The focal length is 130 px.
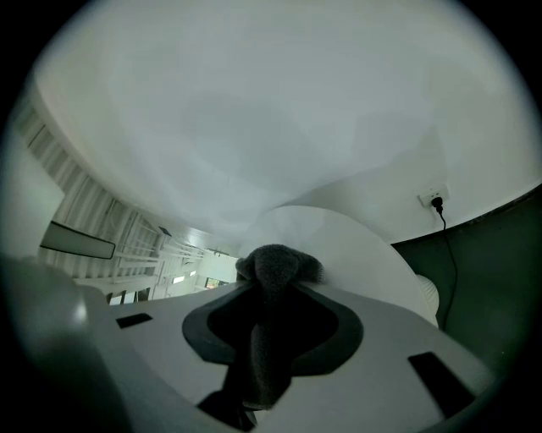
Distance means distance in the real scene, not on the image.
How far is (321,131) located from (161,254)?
12.443 feet

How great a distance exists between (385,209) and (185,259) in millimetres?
6045

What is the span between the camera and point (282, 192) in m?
0.397

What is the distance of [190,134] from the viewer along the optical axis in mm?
237

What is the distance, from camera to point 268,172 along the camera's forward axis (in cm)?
32.8

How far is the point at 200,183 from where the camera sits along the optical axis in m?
0.426

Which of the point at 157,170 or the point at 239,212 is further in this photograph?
the point at 239,212

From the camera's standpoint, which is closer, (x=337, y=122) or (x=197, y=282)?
(x=337, y=122)

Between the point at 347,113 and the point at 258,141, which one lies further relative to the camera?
the point at 258,141

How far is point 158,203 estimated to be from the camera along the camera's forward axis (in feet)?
2.333

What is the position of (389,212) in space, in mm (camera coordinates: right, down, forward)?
(417, -16, 364)

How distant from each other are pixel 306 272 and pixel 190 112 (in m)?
0.336

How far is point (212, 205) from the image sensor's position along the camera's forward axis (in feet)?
1.884

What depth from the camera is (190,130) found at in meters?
0.229

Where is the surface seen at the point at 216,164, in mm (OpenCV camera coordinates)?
(-159, -148, 326)

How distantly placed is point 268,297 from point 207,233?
4.010 ft

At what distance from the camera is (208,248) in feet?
6.495

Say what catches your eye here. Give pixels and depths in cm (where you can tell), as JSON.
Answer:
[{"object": "dark cable", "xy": [449, 253]}, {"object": "dark grey cloth", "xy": [277, 264], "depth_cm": 9.7}, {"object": "wall socket", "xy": [434, 199]}]
